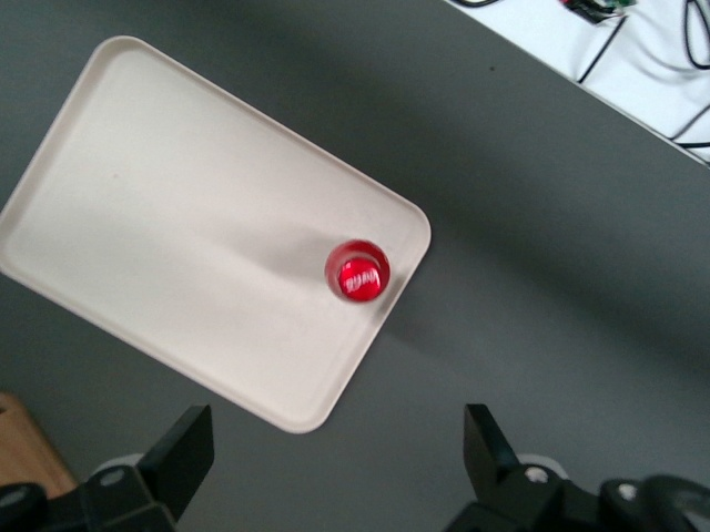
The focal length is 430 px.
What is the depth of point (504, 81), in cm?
44.1
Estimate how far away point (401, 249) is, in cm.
44.4
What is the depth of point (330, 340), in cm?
44.7
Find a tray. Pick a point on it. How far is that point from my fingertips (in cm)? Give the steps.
Where the fingertips would meet: at (333, 413), depth ≈ 15.5 cm
Tray: at (166, 222), depth ≈ 43.1 cm
Forward = object depth − fingertip depth = 43.1 − 15.5 = 27.6 cm
Right of the fingertips ≈ -18.6 cm
Down from the fingertips ≈ -9.8 cm
Distance = √(forward² + right² + down²) = √(27.6² + (-18.6)² + (-9.8)²) = 34.7 cm
